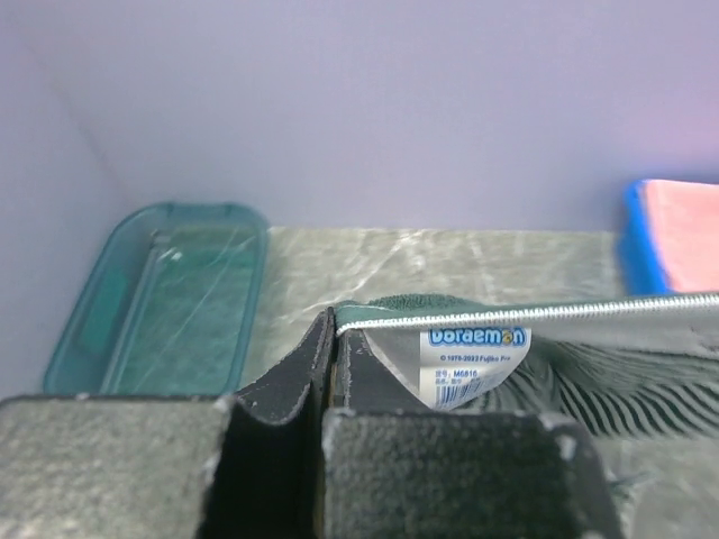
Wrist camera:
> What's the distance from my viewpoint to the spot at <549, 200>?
The spot at <549, 200> sits about 720 mm away.
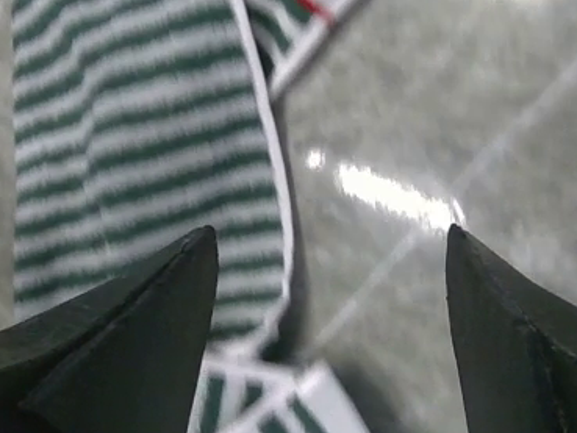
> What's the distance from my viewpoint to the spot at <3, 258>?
The spot at <3, 258> sits about 391 mm away.
